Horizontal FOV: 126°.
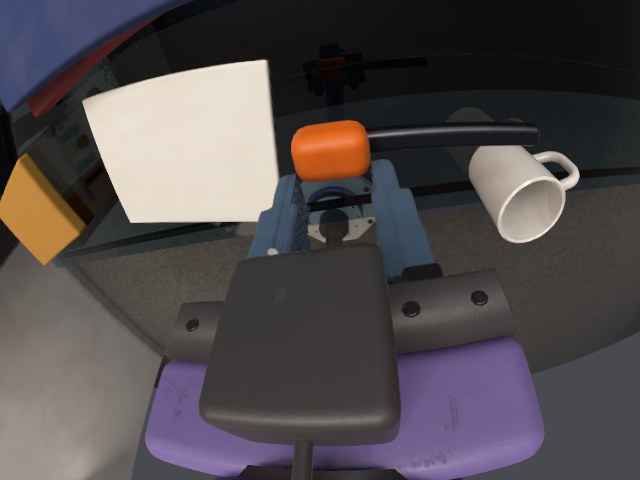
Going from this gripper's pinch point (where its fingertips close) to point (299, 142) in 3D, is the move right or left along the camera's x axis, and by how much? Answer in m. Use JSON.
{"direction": "left", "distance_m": 0.019}

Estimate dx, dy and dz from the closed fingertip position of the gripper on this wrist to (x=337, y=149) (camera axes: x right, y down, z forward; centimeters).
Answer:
(-0.2, -1.3, -2.7)

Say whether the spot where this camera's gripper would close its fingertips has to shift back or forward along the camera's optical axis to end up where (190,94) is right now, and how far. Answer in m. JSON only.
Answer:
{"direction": "forward", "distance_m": 0.074}

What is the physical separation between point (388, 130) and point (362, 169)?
26 mm

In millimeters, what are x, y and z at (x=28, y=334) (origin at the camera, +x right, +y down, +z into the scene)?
(-1855, 601, 1120)

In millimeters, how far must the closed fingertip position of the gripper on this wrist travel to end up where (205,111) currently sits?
174

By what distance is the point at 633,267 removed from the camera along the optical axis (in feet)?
4.78

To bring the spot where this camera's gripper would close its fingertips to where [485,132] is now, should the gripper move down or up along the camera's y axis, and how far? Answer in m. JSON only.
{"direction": "up", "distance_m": 0.029}

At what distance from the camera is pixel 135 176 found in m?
0.29

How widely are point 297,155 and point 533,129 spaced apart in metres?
0.13

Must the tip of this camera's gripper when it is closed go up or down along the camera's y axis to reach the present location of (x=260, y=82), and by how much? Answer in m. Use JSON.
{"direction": "up", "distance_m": 0.109}

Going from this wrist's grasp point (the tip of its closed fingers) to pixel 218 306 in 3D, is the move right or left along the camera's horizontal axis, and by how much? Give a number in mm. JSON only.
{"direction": "left", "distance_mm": 40}

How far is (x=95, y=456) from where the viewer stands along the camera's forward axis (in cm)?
128.6

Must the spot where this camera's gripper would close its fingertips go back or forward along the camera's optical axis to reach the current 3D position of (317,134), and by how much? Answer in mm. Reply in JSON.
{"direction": "back", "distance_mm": 26}

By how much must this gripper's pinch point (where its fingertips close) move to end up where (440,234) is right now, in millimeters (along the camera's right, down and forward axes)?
(568, 1, 1165)

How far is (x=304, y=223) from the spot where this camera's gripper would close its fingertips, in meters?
0.03

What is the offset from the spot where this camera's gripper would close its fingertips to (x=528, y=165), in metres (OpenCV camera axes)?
(0.170, -0.037, 0.046)

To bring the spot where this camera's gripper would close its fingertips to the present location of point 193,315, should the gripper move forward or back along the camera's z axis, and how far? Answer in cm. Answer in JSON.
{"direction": "back", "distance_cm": 7.5}

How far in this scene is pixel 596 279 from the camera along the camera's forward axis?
1553mm
